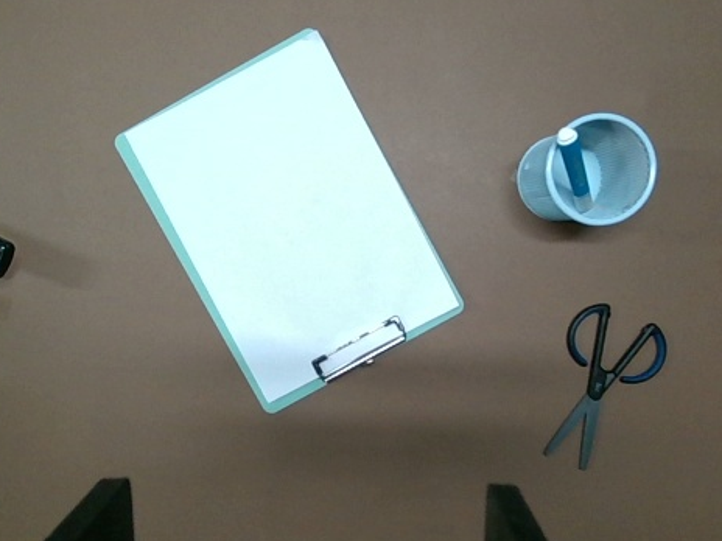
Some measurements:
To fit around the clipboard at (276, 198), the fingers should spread 21.9 cm.
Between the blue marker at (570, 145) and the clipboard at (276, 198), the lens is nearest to the blue marker.
